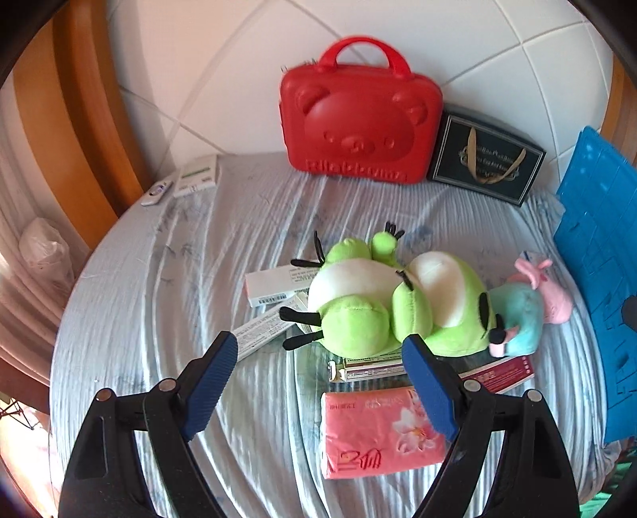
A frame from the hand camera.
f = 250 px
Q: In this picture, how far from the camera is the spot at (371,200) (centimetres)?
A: 43.9cm
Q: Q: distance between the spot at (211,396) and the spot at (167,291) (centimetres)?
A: 30.6cm
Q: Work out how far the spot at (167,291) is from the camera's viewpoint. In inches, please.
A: 12.6in
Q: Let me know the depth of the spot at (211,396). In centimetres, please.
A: 7.8cm
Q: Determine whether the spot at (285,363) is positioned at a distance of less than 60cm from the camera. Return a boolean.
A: true
